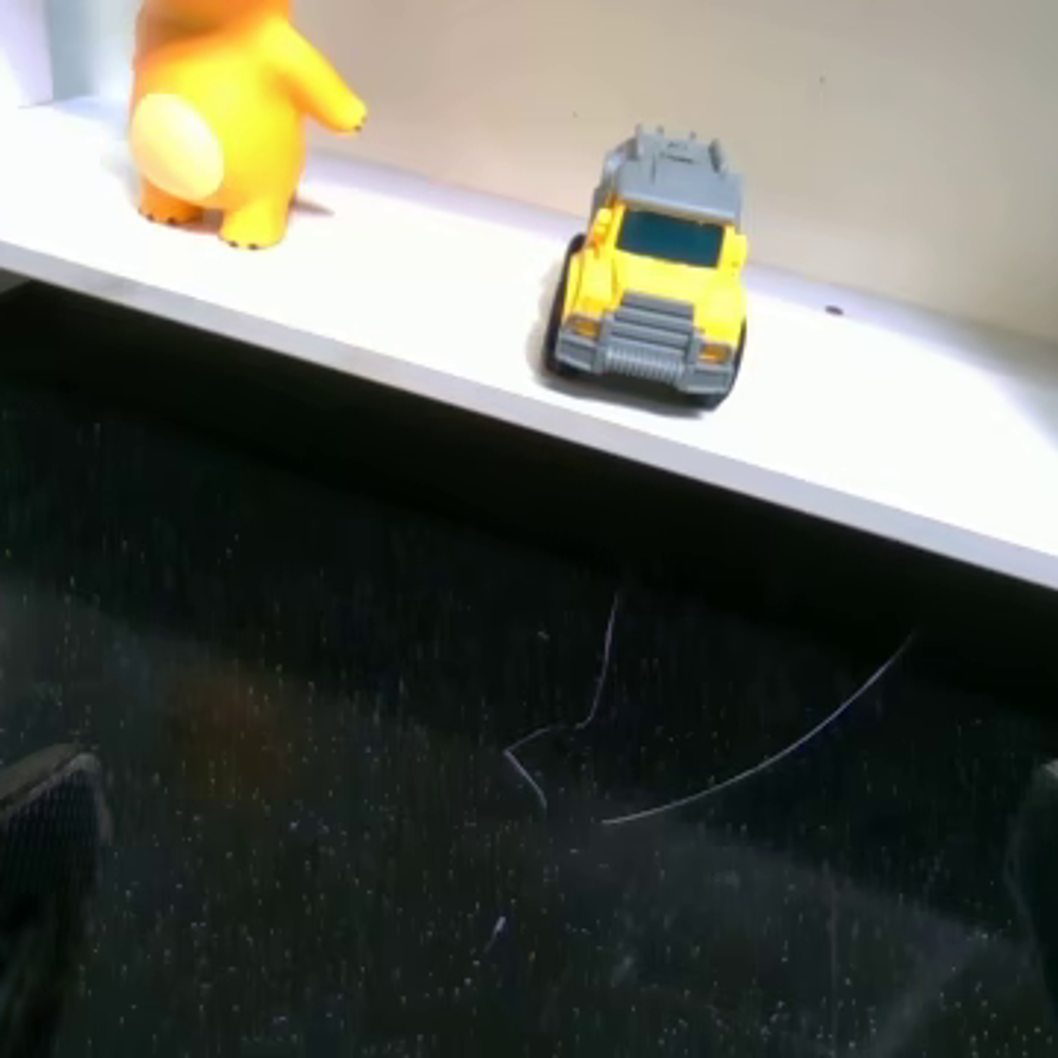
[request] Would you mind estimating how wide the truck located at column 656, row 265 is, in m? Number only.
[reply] 0.055
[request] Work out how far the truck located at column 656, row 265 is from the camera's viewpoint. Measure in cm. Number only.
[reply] 29.2
